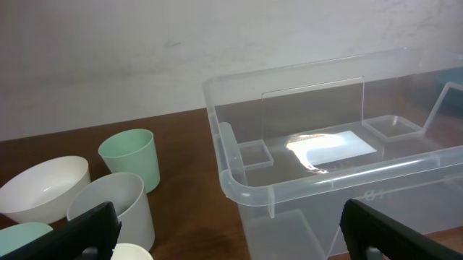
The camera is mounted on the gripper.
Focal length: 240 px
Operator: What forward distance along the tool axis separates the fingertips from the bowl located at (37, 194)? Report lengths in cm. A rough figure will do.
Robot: 22 centimeters
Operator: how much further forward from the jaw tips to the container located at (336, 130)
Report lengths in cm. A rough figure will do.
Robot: 34 centimeters
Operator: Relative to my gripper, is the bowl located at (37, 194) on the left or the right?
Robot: left
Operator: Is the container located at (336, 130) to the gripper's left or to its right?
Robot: right
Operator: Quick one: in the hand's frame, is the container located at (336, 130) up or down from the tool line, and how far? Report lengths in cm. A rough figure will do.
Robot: down: 13 centimeters
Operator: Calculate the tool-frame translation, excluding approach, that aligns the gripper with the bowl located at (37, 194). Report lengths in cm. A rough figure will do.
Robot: left: 31 centimeters, down: 18 centimeters
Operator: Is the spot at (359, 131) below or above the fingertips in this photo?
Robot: above
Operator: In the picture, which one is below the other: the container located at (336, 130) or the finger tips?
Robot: the finger tips
